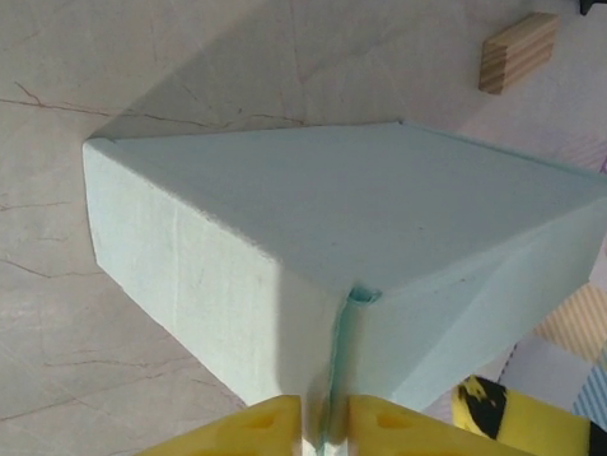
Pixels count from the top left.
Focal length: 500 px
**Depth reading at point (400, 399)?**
From the viewpoint of this photo, point (400, 399) is 11 cm away.

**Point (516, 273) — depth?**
Measured from the camera, point (516, 273) is 13 cm away.

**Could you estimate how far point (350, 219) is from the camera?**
Seen from the camera, point (350, 219) lies at a depth of 11 cm.

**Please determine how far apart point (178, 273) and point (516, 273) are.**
Going straight from point (178, 273) to point (516, 273) covers 8 cm.

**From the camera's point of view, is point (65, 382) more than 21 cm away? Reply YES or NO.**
NO

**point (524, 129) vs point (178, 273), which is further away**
Of point (524, 129) and point (178, 273), the more distant from the viewpoint is point (524, 129).

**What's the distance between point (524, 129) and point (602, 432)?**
From point (524, 129) to point (602, 432) it is 23 cm.

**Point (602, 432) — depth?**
Point (602, 432) has a depth from the camera of 19 cm.

